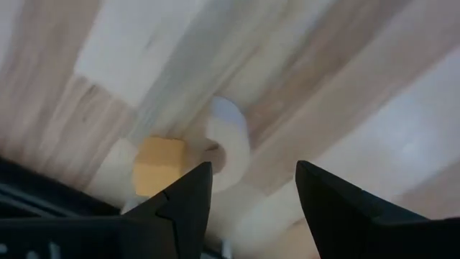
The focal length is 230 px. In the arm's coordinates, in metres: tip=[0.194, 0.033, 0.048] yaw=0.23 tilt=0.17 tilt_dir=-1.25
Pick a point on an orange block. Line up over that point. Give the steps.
Orange block: at (159, 165)
Spot straight below the gripper: (246, 118)
Offset right in the image ≈ -0.058 m
Offset up in the image ≈ -0.023 m
Image right, in the arm's axes = (cos(yaw), sin(yaw)) = (cos(0.23), sin(0.23)) = (0.974, 0.228)
Image up, in the arm's axes = (-sin(yaw), cos(yaw)) = (-0.228, 0.974)
Move = offset right × image right + offset up × image up = -0.058 × (0.974, 0.228) + (-0.023) × (-0.228, 0.974) = (-0.051, -0.036) m
Goal = tip + move = (0.194, 0.033) + (-0.051, -0.036) = (0.143, -0.003) m
Length of the move = √((-0.051)² + (-0.036)²) = 0.062 m
Lined up already (within 0.02 m)? 0.062 ≥ 0.02, so no
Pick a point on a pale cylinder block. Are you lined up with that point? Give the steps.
Pale cylinder block: at (229, 141)
Spot straight below the gripper: (246, 118)
Offset right in the image ≈ -0.011 m
Offset up in the image ≈ -0.009 m
Image right, in the arm's axes = (cos(yaw), sin(yaw)) = (cos(0.23), sin(0.23)) = (0.974, 0.228)
Image up, in the arm's axes = (-sin(yaw), cos(yaw)) = (-0.228, 0.974)
Move = offset right × image right + offset up × image up = -0.011 × (0.974, 0.228) + (-0.009) × (-0.228, 0.974) = (-0.009, -0.011) m
Goal = tip + move = (0.194, 0.033) + (-0.009, -0.011) = (0.185, 0.022) m
Length of the move = √((-0.009)² + (-0.011)²) = 0.014 m
Lined up (within 0.02 m)? 0.014 < 0.02, so yes
